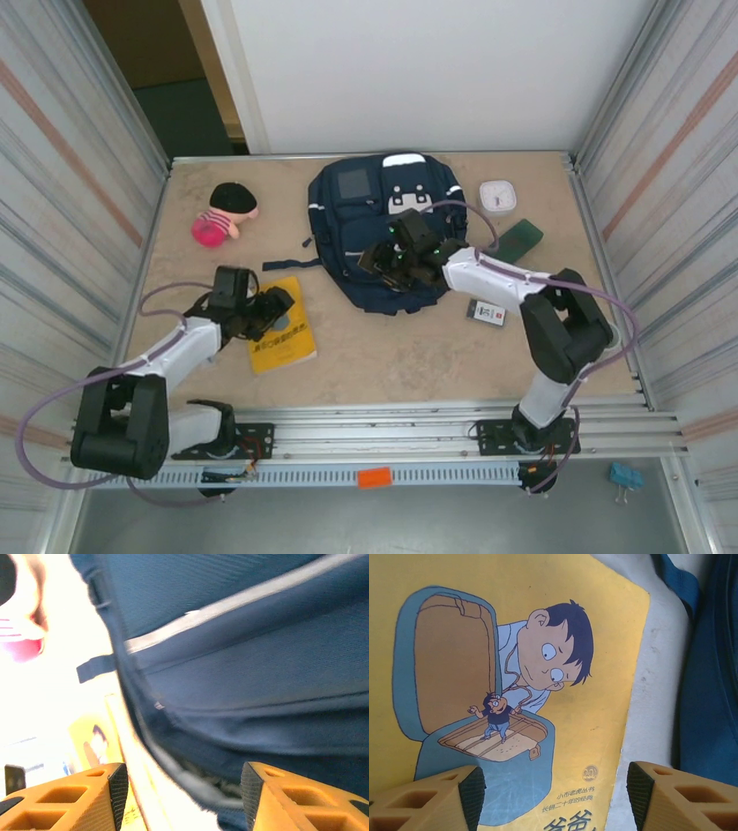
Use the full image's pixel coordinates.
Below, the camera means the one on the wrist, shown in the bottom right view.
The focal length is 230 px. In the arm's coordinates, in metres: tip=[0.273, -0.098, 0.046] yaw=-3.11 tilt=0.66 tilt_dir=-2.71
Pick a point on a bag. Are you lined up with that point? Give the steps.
Bag: pixel (709, 698)
Going straight down, the gripper lands at: (532, 756)
Gap right in the picture ≈ 0.151 m
Gap up in the picture ≈ 0.011 m
Picture right, in the arm's axes = (cos(yaw), sin(yaw)) = (cos(-3.11), sin(-3.11)) = (-1.000, -0.032)
Picture up, in the arm's axes = (-sin(yaw), cos(yaw)) = (0.032, -1.000)
Move = gap right × picture right + gap up × picture up = 0.151 × (-1.000, -0.032) + 0.011 × (0.032, -1.000) = (-0.151, -0.016) m
Target = tip + move = (0.273, -0.098) + (-0.151, -0.016) = (0.122, -0.114) m
Distance to move = √((-0.151)² + (-0.016)²) = 0.152 m
Lined up (within 0.02 m)? 0.152 ≥ 0.02, so no
